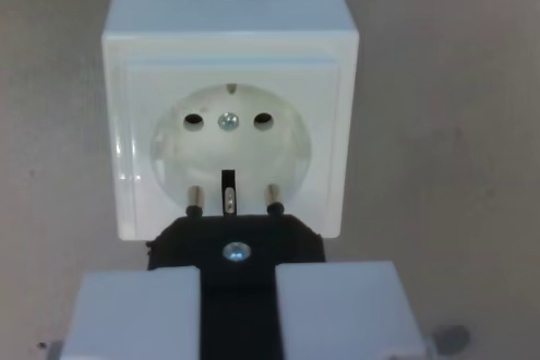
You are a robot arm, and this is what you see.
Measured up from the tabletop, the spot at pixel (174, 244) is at 9.7 centimeters.
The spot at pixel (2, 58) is 0.0 centimeters above the tabletop.
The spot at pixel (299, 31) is 4.5 centimeters above the tabletop.
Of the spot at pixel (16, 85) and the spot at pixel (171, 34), the spot at pixel (171, 34) is higher.
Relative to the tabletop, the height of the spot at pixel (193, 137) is 3.4 centimeters.
